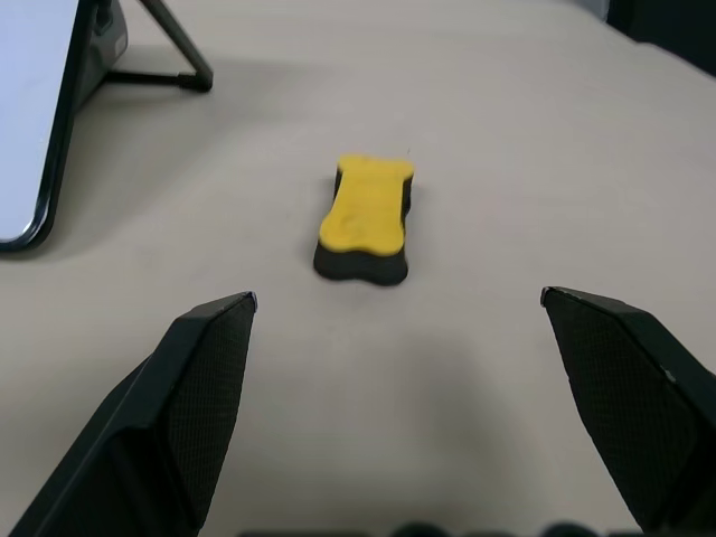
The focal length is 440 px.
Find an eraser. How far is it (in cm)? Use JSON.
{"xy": [365, 218], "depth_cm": 17.3}
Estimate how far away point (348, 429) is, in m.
0.12
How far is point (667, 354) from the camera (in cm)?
6.7
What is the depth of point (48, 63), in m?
0.18
